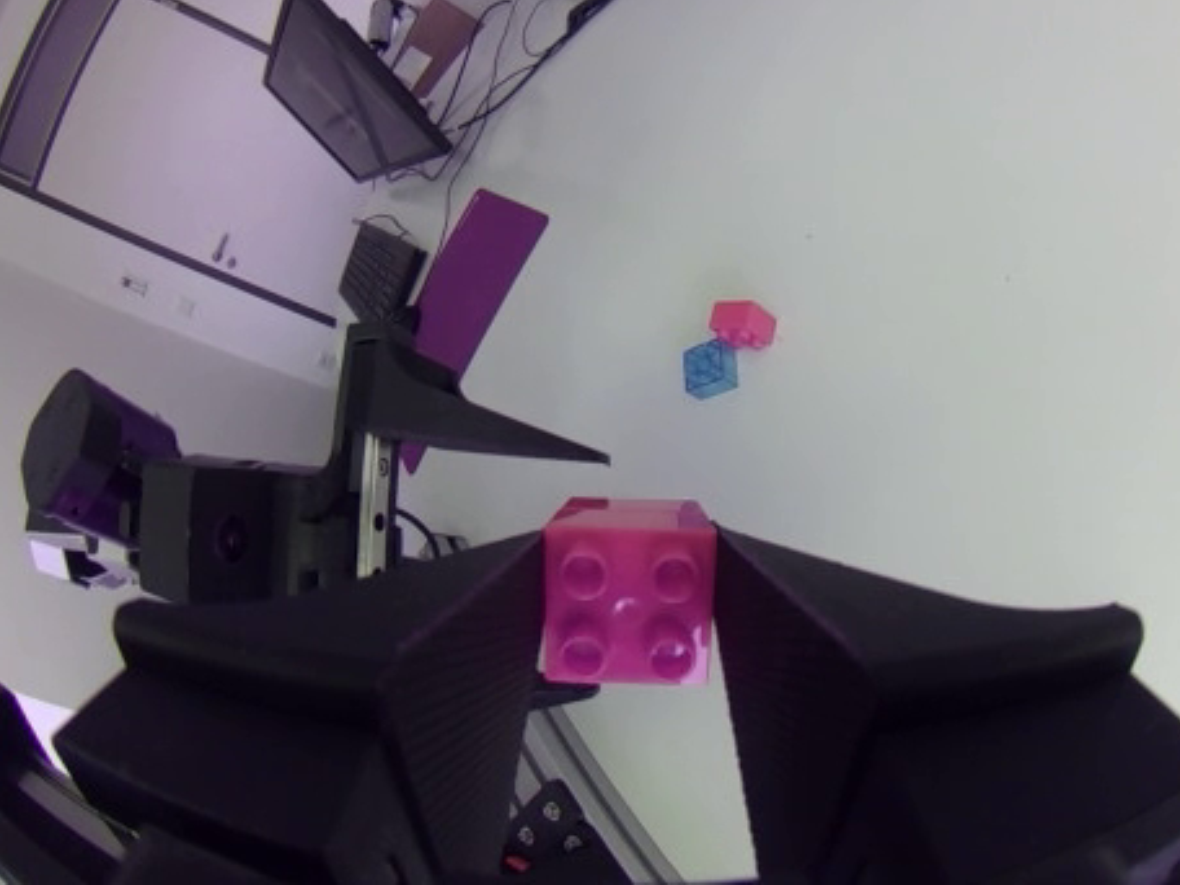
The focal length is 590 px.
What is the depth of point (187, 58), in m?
1.584
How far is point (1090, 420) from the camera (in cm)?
23.1
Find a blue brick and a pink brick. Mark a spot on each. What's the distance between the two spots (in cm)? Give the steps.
Blue brick: at (712, 366), depth ≈ 38.8 cm
Pink brick: at (743, 324), depth ≈ 36.5 cm
Difference in the image plane ≈ 3.0 cm
Depth difference = 38.8 - 36.5 = 2.3 cm
Distance = sqrt(difference in the image plane^2 + depth difference^2) = sqrt(3.0^2 + 2.3^2) = 3.8 cm
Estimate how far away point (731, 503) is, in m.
0.368
